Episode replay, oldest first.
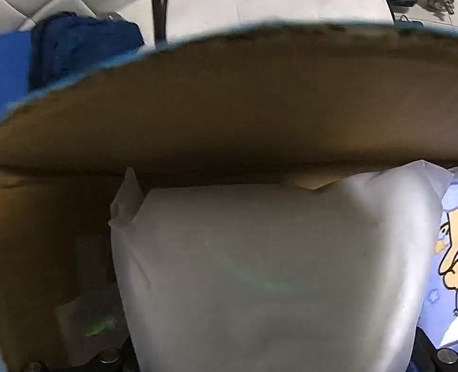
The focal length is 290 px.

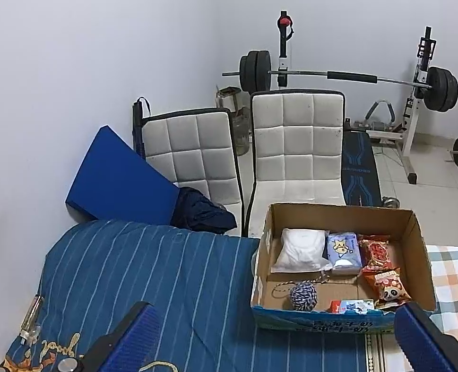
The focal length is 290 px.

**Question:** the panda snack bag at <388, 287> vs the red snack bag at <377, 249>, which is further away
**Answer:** The red snack bag sits farther back.

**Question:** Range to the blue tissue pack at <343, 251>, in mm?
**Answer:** Its depth is about 580 mm.

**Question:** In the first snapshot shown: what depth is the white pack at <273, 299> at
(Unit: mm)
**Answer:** About 68 mm.

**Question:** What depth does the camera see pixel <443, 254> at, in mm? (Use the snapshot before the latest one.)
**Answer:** Approximately 90 mm.

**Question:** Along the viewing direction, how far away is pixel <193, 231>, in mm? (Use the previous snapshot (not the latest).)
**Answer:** 76 mm, roughly.

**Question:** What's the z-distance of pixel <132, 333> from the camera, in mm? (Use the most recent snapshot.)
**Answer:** Looks like 92 mm.

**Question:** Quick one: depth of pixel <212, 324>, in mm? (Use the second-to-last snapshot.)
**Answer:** 70 mm.

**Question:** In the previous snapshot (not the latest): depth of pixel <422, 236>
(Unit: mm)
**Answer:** Close to 64 mm.

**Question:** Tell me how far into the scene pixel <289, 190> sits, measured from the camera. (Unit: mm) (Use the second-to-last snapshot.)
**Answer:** It's about 79 mm away.

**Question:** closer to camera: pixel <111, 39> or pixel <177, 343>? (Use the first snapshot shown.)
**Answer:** Pixel <177, 343> sits closer.

